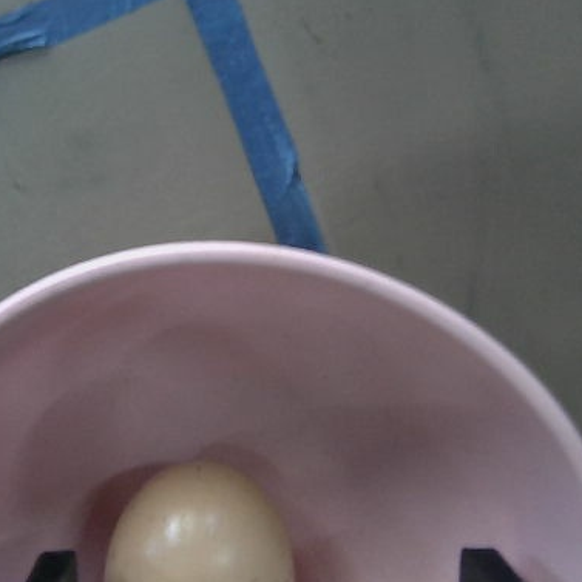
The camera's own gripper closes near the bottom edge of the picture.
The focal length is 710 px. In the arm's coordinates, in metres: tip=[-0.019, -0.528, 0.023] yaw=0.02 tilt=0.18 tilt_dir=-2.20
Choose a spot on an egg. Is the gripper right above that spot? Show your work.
Egg: pixel (199, 567)
Where the gripper would land: (264, 575)
Offset right in the picture ~ -0.013 m
Offset up in the picture ~ 0.009 m
Picture right, in the arm's axes = (cos(yaw), sin(yaw)) = (cos(0.02), sin(0.02)) = (1.000, 0.020)
Picture up, in the arm's axes = (-sin(yaw), cos(yaw)) = (-0.020, 1.000)
Move = offset right * picture right + offset up * picture up = -0.013 * (1.000, 0.020) + 0.009 * (-0.020, 1.000) = (-0.013, 0.009) m
Goal = tip + move = (-0.019, -0.528) + (-0.013, 0.009) = (-0.032, -0.519) m
Distance to move = sqrt((-0.013)**2 + 0.009**2) = 0.016 m
Lined up (within 0.02 m)? 0.016 < 0.02, so yes
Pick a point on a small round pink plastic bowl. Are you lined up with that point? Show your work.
Small round pink plastic bowl: pixel (402, 443)
Where the gripper would land: (264, 575)
Offset right in the picture ~ 0.031 m
Offset up in the picture ~ 0.029 m
Picture right, in the arm's axes = (cos(yaw), sin(yaw)) = (cos(0.02), sin(0.02)) = (1.000, 0.020)
Picture up, in the arm's axes = (-sin(yaw), cos(yaw)) = (-0.020, 1.000)
Move = offset right * picture right + offset up * picture up = 0.031 * (1.000, 0.020) + 0.029 * (-0.020, 1.000) = (0.030, 0.030) m
Goal = tip + move = (-0.019, -0.528) + (0.030, 0.030) = (0.011, -0.498) m
Distance to move = sqrt(0.030**2 + 0.030**2) = 0.042 m
Lined up (within 0.02 m)? 0.042 >= 0.02, so no
